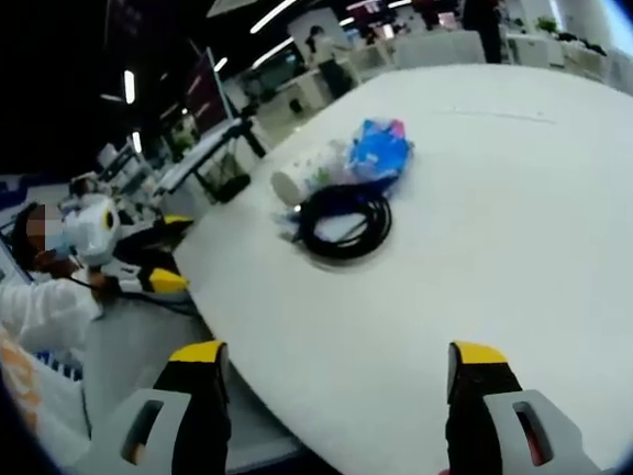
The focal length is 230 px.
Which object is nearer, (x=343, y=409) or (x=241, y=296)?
(x=343, y=409)

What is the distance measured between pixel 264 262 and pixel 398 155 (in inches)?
9.49

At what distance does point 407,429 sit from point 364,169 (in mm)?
278

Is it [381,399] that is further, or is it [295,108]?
[295,108]

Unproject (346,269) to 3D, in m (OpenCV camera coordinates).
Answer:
(0.033, 0.035, 0.249)

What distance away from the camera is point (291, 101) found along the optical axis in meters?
4.30

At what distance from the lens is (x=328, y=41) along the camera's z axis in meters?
2.59

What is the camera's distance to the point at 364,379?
6.37 inches

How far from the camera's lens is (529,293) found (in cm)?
13.0

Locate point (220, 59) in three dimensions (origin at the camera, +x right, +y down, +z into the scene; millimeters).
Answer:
(-2217, -3923, 3723)

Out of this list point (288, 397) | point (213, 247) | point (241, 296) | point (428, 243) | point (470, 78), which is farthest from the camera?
point (470, 78)

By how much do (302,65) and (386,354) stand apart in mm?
5299

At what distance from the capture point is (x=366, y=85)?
83.6 cm

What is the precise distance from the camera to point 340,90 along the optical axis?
10.389ft

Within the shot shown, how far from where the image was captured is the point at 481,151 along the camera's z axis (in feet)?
0.87

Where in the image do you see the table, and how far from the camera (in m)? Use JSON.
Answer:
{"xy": [518, 235], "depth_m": 0.166}

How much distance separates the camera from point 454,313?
16.1cm
